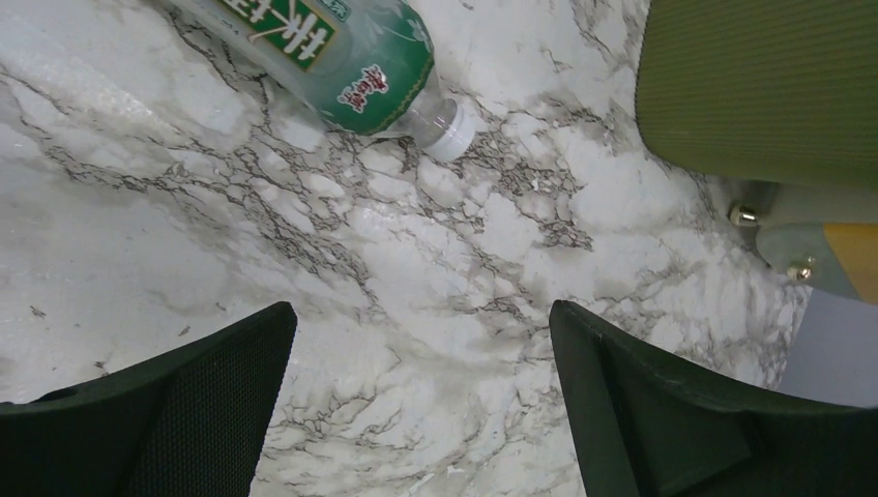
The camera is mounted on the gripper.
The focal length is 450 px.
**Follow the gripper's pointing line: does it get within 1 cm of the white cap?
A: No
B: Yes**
A

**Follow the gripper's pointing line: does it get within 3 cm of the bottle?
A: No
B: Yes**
A

